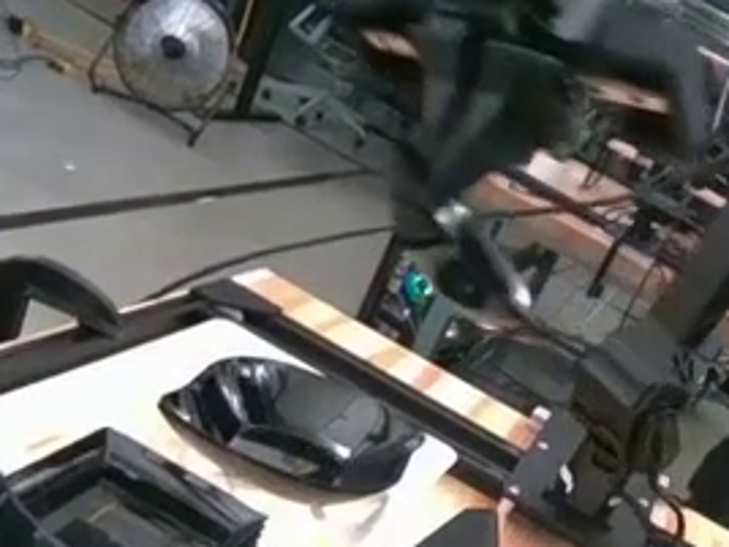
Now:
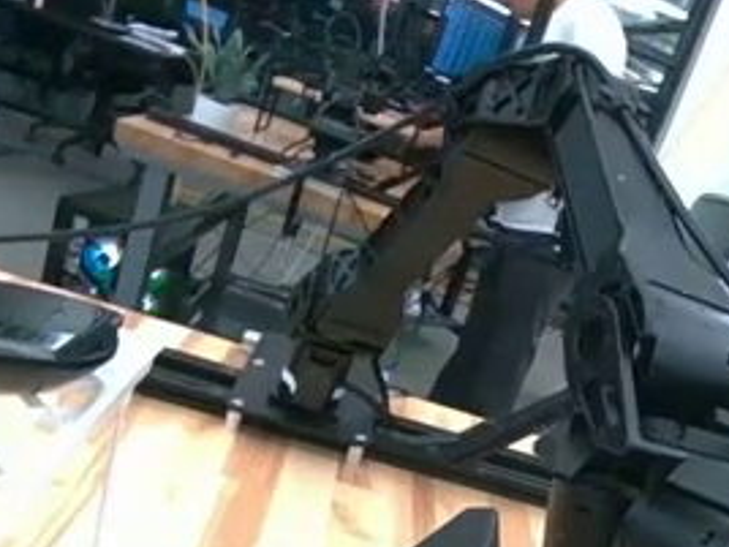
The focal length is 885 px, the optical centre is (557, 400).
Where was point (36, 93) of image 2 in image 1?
[400, 123]
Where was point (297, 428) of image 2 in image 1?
[567, 530]
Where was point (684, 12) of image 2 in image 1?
out of view
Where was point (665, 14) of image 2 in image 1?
out of view
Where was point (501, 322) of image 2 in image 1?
out of view
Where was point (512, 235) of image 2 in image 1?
out of view
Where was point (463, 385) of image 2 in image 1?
out of view
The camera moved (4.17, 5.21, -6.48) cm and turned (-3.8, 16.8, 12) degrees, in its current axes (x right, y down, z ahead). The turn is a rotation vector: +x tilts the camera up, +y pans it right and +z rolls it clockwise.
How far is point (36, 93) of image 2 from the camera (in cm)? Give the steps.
Match in image 1: (400, 123)
Lens distortion: small
Corrected for the turn = (400, 123) rotated by (3.8, -16.8, -12) degrees = (31, 95)
Parallax in x = 31 - 36 = -5 px, too small to triangulate
Estimated depth ≈ 398.0 cm
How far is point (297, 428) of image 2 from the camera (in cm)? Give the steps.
Match in image 1: (567, 530)
Lens distortion: small
Corrected for the turn = (567, 530) rotated by (3.8, -16.8, -12) degrees = (326, 497)
Parallax in y = 497 - 428 = 69 px
Pixels from centre = 497 - 400 = 97 px
Depth = (focal length * move down - pixels from centre * move ahead) / parallax = (885 * 5.21 - 97 * (-6.48)) / 69 = (4610.85 - (-628.56)) / 69 = 5239.41 / 69 = 75.9 cm
